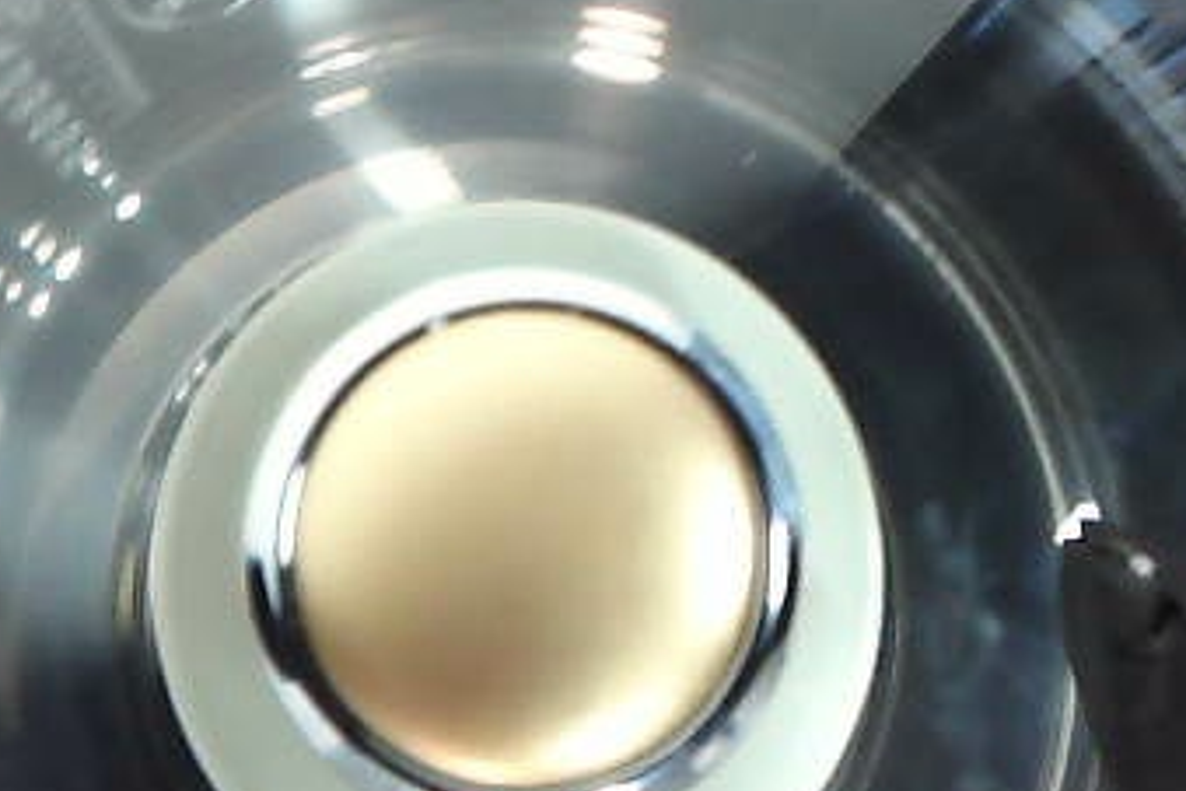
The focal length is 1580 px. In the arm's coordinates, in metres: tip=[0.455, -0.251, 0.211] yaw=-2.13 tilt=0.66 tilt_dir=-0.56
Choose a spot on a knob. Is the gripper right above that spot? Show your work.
Knob: at (523, 544)
Where the gripper would land: (529, 586)
Error right in the image ≈ 0.000 m
Error up in the image ≈ 0.004 m
Image right, in the arm's axes = (cos(yaw), sin(yaw)) = (cos(-2.13), sin(-2.13)) = (-0.531, -0.848)
Image up, in the arm's axes = (-sin(yaw), cos(yaw)) = (0.848, -0.531)
Move = error right × image right + error up × image up = 0.000 × (-0.531, -0.848) + 0.004 × (0.848, -0.531) = (0.003, -0.002) m
New position = tip + move = (0.455, -0.251) + (0.003, -0.002) = (0.458, -0.253) m
Length of the move = √(0.003² + (-0.002)²) = 0.004 m
Lined up (within 0.02 m)? 0.004 < 0.02, so yes
